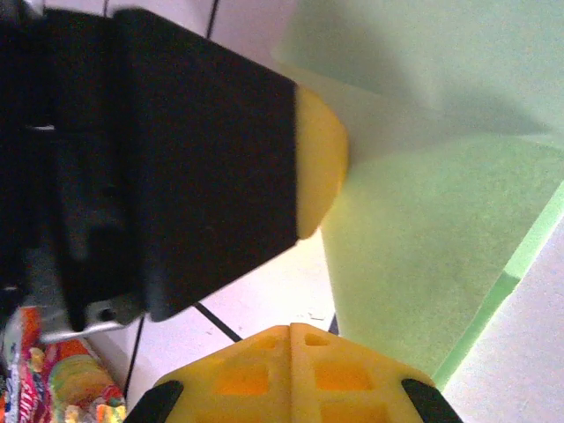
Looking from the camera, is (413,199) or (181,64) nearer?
(181,64)

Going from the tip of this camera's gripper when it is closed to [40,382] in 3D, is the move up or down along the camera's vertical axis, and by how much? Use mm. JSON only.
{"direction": "down", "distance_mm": 67}

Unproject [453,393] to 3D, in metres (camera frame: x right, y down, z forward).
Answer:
(0.046, 0.048, 0.093)

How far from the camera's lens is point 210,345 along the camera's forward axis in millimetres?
153

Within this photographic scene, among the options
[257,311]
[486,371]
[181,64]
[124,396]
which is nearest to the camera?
[181,64]

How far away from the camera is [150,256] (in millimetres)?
67

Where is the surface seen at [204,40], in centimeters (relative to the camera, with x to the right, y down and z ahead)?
(-1.4, -3.1, 6.2)

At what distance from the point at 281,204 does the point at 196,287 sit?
0.083 feet

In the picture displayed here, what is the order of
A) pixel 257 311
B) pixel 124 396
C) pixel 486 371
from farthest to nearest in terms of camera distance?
pixel 124 396 > pixel 257 311 > pixel 486 371

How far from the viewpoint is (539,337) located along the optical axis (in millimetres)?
82

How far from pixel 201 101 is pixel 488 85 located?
0.236 ft

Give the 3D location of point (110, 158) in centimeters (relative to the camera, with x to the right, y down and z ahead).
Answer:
(-3.2, -1.1, 6.5)

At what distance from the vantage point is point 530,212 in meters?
0.082

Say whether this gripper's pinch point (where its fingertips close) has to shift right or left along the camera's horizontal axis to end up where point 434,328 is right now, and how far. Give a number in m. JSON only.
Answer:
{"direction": "right", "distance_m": 0.040}

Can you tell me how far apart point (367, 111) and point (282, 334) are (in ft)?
0.230

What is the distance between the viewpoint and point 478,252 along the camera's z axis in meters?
0.089

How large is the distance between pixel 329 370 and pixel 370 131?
0.070 metres

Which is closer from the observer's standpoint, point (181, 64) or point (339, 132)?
point (181, 64)

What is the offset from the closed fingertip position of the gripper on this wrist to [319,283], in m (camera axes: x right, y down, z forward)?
(0.011, -0.011, 0.025)

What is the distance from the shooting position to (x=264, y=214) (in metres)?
0.076

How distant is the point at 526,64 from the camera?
0.270 feet

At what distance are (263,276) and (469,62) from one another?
0.312 ft

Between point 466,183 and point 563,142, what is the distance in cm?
2.2

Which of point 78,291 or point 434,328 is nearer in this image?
point 78,291

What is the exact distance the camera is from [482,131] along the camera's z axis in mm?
88

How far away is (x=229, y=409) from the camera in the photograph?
0.058 meters

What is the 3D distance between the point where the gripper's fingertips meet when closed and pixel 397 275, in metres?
0.037
